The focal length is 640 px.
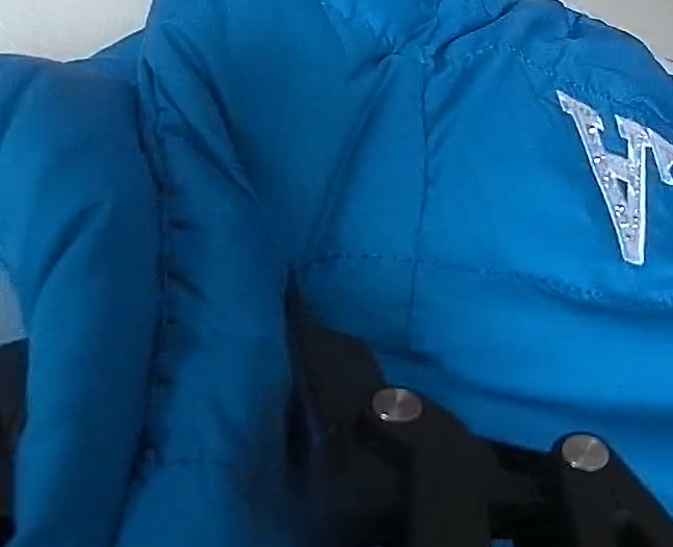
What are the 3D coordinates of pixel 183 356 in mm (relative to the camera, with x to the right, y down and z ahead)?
(-22, 12, 92)

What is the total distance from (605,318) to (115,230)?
0.409 feet

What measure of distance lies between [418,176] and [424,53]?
3.9 cm

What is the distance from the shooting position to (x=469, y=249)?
0.505ft

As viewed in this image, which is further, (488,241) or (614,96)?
(614,96)

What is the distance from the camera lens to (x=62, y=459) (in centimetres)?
7.1

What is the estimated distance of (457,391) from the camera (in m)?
0.149

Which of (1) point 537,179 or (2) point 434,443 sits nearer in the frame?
(2) point 434,443

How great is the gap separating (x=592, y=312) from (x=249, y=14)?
11.5 centimetres

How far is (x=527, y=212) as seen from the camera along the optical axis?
0.160 metres

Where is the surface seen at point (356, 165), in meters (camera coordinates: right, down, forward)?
(0.005, -0.025, 0.150)

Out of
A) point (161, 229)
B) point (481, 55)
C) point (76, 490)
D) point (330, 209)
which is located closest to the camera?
point (76, 490)

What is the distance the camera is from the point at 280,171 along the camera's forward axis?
0.139 meters

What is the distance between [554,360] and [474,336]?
0.023 m

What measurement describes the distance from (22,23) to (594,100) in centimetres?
18.6

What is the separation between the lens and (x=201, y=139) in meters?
0.120

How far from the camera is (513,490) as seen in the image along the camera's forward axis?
0.080m

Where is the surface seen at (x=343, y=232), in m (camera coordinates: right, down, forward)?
(0.002, -0.009, 0.145)

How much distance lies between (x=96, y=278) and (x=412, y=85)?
0.105 metres

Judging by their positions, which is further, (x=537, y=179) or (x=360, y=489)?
(x=537, y=179)

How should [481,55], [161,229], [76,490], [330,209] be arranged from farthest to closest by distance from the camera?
1. [481,55]
2. [330,209]
3. [161,229]
4. [76,490]

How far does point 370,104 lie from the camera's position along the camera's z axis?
156 mm

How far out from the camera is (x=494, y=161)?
0.161m
